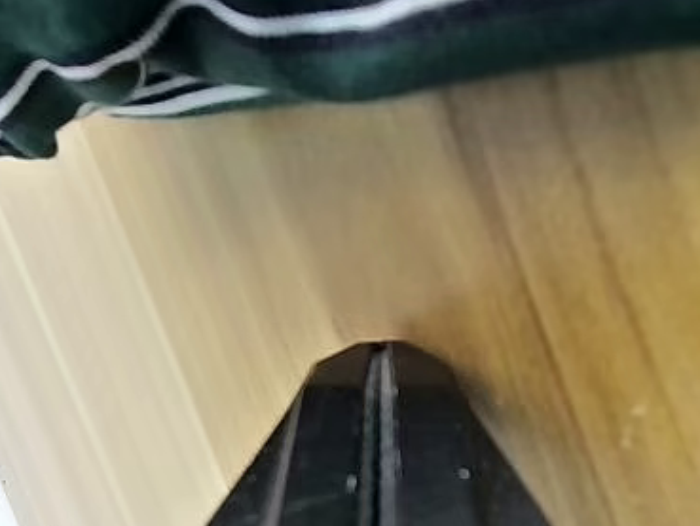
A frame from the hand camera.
farther from camera (the surface at <327, 312> vs the surface at <685, 519>)	the surface at <327, 312>
farther from camera (the surface at <154, 164> vs the surface at <456, 433>)	the surface at <154, 164>
estimated depth of the surface at <543, 264>	7.6 centimeters
the surface at <670, 517> depth	7.4 centimeters
the surface at <285, 428> distance from lens	7.0 centimeters
est. distance the surface at <285, 428> to the surface at <154, 164>	9.1 centimeters
spatial distance the surface at <670, 517> to the surface at <327, 312>	6.4 centimeters
direct distance the surface at <456, 433>–the surface at <543, 264>	2.6 centimeters
